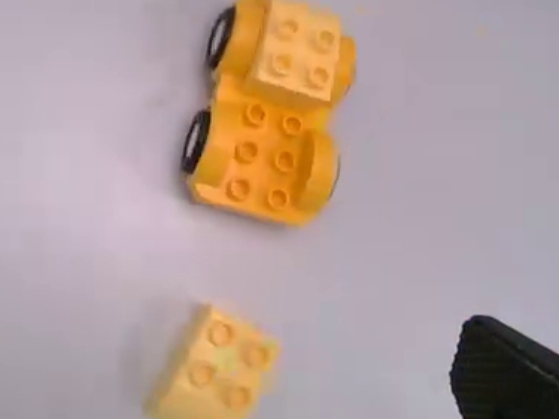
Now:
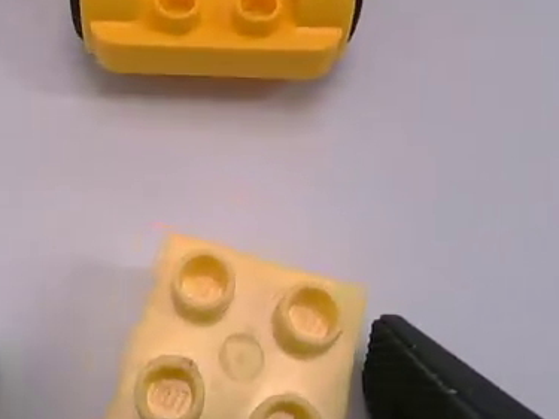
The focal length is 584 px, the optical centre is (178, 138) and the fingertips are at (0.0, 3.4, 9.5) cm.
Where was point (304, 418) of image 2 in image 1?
[246, 392]
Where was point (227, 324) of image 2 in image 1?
[228, 350]
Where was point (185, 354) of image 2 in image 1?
[212, 361]
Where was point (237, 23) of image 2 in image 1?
[266, 203]
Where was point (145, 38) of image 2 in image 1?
[221, 198]
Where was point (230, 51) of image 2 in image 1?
[259, 215]
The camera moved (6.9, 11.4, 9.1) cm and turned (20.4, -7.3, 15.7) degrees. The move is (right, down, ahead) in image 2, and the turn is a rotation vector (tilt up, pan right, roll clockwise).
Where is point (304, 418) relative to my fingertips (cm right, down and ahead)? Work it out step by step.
In image 1: (246, 392)
Lens distortion: small
Corrected for the turn = (246, 392) rotated by (-20.4, 7.3, -15.7) degrees = (474, 661)
Shift in y = 661 - 418 = 243 px
Pixels from centre = 661 - 138 = 523 px
Depth = (focal length * move down - pixels from centre * move ahead) / shift = (584 * 11.4 - 523 * 9.1) / 243 = (6657.6 - 4759.3) / 243 = 1898.3 / 243 = 7.8 cm
Right of the camera = (x - centre x) * depth / focal length = (304 - 178) * 7.8 / 584 = 1.7 cm
Down from the camera = (y - centre y) * depth / focal length = (418 - 138) * 7.8 / 584 = 3.7 cm
Offset = (right, down, depth) - fingertips = (1.7, 3.7, 7.8) - (0.0, 3.4, 9.5) = (1.7, 0.3, -1.7) cm
Between the fingers? yes
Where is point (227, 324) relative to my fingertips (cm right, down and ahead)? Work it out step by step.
In image 1: (228, 350)
Lens distortion: small
Corrected for the turn = (228, 350) rotated by (-20.4, 7.3, -15.7) degrees = (429, 601)
Shift in y = 601 - 324 = 277 px
Pixels from centre = 601 - 138 = 463 px
Depth = (focal length * move down - pixels from centre * move ahead) / shift = (584 * 11.4 - 463 * 9.1) / 277 = (6657.6 - 4213.3) / 277 = 2444.3 / 277 = 8.8 cm
Right of the camera = (x - centre x) * depth / focal length = (227 - 178) * 8.8 / 584 = 0.7 cm
Down from the camera = (y - centre y) * depth / focal length = (324 - 138) * 8.8 / 584 = 2.8 cm
Offset = (right, down, depth) - fingertips = (0.7, 2.8, 8.8) - (0.0, 3.4, 9.5) = (0.7, -0.6, -0.7) cm
Between the fingers? yes
